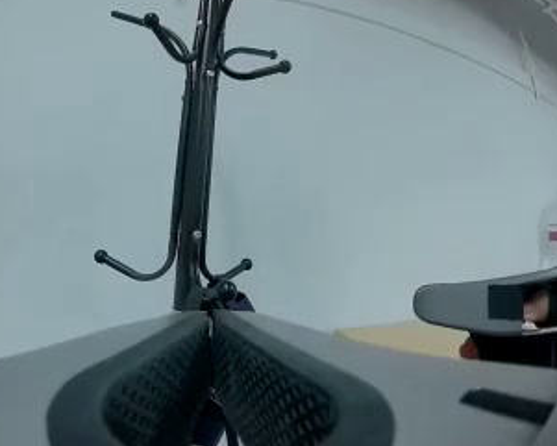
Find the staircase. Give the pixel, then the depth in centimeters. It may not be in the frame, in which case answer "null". null
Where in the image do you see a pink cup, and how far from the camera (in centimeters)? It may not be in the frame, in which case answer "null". null
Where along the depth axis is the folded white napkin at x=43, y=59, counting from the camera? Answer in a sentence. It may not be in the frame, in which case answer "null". null
